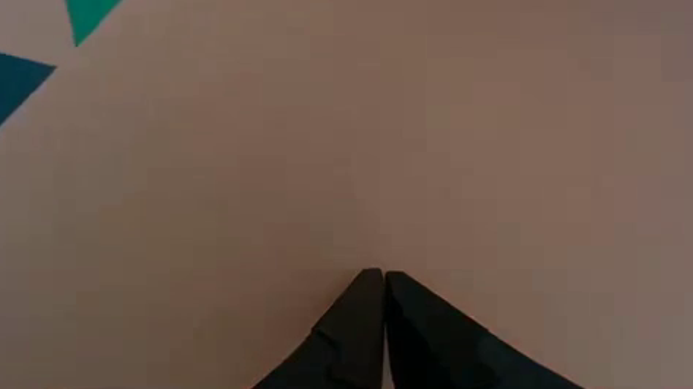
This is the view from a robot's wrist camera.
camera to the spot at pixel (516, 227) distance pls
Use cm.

I'd estimate 11.6 centimeters.

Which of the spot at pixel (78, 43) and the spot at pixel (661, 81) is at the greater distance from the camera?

The spot at pixel (661, 81) is more distant.

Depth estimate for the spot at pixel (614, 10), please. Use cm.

It's roughly 12.8 centimeters from the lens.

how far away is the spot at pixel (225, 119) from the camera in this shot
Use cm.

9.9 centimeters.

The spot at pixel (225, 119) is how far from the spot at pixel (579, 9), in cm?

My estimate is 9.6 centimeters.

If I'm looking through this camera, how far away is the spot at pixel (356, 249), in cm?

About 10.5 centimeters.

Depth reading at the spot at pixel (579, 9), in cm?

The depth is 12.5 centimeters.

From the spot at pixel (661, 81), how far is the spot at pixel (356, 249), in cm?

9.6 centimeters

